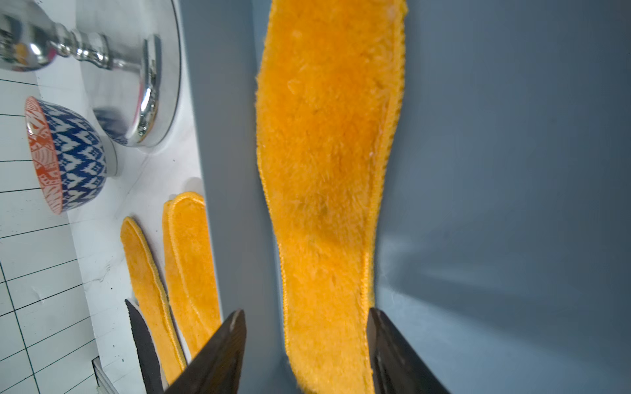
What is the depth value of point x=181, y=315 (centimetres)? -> 22.4 cm
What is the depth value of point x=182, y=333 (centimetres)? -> 23.1 cm
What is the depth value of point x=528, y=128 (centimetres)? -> 7.4 cm
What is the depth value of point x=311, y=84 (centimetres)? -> 10.1 cm
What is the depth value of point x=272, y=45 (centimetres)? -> 11.0 cm
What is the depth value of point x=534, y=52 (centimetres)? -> 7.0 cm
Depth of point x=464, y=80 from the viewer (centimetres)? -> 8.1 cm
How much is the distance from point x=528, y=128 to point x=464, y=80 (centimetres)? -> 2.6 cm
